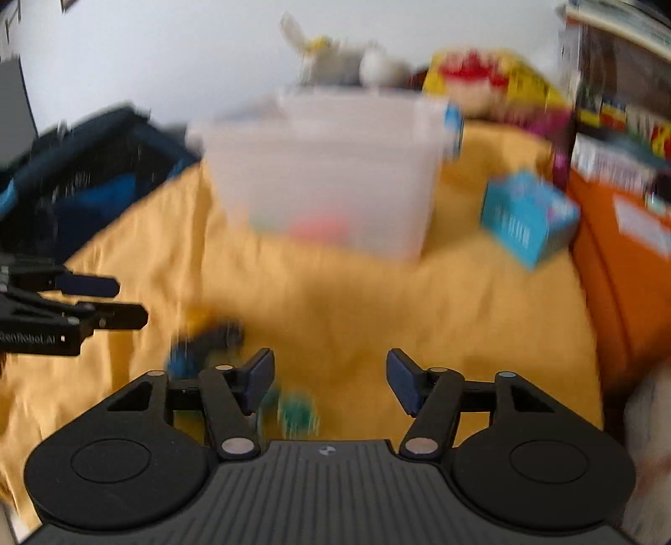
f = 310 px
Is it the case that the spot at pixel <292, 204> lies farther from the camera than the spot at pixel <72, 346>? (yes/no)
Answer:
yes
Range to the spot at pixel <499, 367> in centimetres?
Answer:
21.6 cm
If I'm looking through this camera, how far away is the spot at pixel <542, 367> in centimetres?
Answer:
20.8 cm
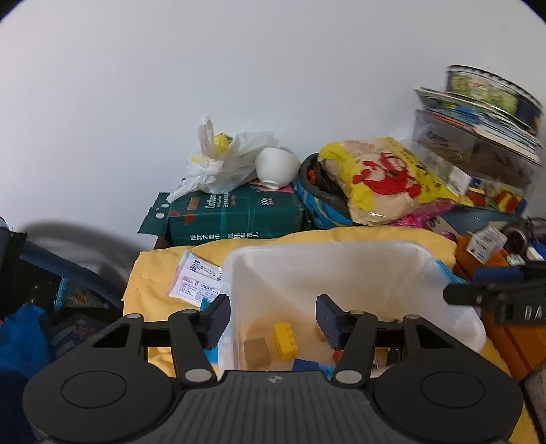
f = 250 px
Is it the case that the spot at pixel <410, 43> lies farther from the camera than the spot at pixel <239, 258>? (yes/no)
Answer:
yes
Range to the spot at pixel <190, 64> in centimetres?
Answer:
45.0 cm
If I'm looking through this camera, how far away is the spot at pixel <139, 99> in centimetres?
Answer:
47.7 cm
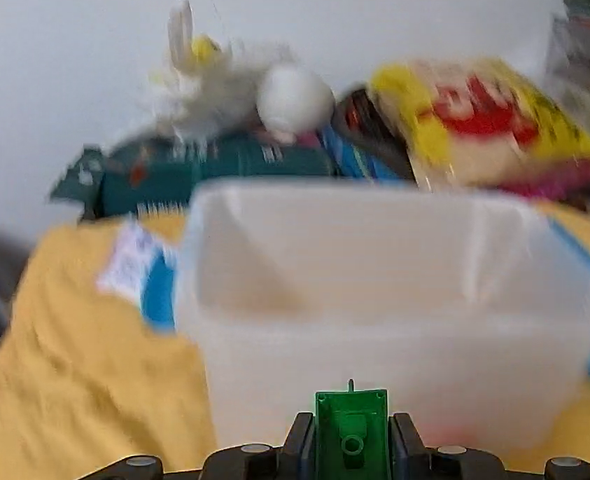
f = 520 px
Is it the case that the spot at pixel <433, 134> lies farther from the camera than the spot at pixel <49, 399>? (yes/no)
Answer:
yes
Range to the spot at pixel <589, 27> in centimetres?
Answer:
58.4 cm
If I'm looking through this camera, how far away is the spot at pixel <258, 119> in centimetres?
Answer:
67.4 cm
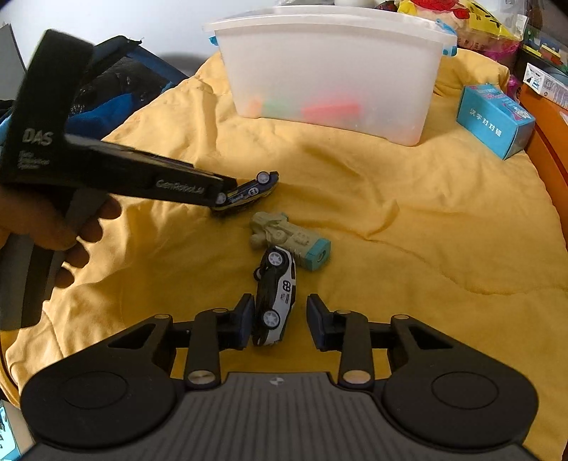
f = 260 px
Is it the case that the spot at pixel <202, 151> lies farther from the camera than the spot at pixel <465, 279>? (yes/no)
Answer:
yes
Range to the spot at pixel <136, 351> in centimetres?
Answer:
6.1 cm
If I'm looking through this camera, how far away is the spot at pixel <471, 287> in centimetres?
Answer:
15.7 cm
